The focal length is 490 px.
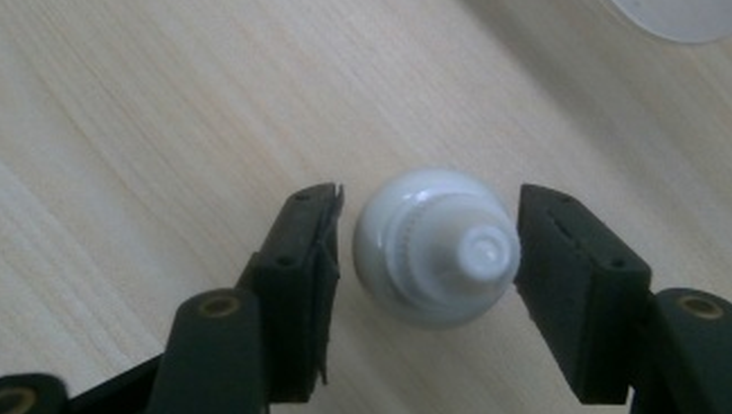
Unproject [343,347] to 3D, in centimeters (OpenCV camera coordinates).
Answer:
(-0.6, 4.0, 14.0)

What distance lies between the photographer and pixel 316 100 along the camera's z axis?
0.142m

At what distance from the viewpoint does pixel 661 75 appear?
145 mm

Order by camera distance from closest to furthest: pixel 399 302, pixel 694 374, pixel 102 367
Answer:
pixel 694 374, pixel 399 302, pixel 102 367

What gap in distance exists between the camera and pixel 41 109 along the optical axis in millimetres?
139

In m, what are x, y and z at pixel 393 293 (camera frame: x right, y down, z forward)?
(0.005, 0.015, 0.086)

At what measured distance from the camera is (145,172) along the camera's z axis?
0.140 meters

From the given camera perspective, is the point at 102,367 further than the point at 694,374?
Yes

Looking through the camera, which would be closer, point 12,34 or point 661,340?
point 661,340

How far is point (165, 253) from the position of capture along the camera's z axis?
0.139 meters

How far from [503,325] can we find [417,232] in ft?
0.241

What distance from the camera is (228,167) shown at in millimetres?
141

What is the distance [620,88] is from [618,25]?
2.0 centimetres

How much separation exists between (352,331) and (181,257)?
0.052 metres

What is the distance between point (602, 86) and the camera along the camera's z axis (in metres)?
0.145

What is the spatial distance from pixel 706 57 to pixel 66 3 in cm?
19.2

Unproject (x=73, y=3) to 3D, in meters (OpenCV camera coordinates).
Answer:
(-0.084, -0.059, 0.141)

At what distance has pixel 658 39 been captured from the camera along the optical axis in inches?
5.74

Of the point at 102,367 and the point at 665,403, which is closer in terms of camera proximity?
the point at 665,403

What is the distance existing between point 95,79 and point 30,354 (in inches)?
3.07

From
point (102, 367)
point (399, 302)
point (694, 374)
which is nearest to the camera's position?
point (694, 374)

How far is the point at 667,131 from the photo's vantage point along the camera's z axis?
5.70 inches

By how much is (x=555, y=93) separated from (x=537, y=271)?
0.248 feet
